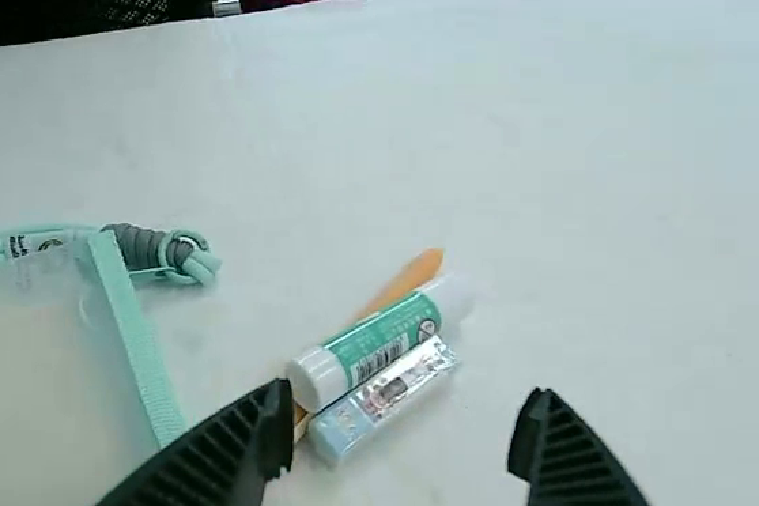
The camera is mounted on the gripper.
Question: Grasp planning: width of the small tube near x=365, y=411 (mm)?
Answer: 14mm

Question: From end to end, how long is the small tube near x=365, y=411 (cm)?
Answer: 6.1cm

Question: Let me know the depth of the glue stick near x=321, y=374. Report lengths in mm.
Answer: 201mm

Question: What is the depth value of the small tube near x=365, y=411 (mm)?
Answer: 203mm

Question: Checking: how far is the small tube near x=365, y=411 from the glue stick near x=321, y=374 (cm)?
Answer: 1.9cm

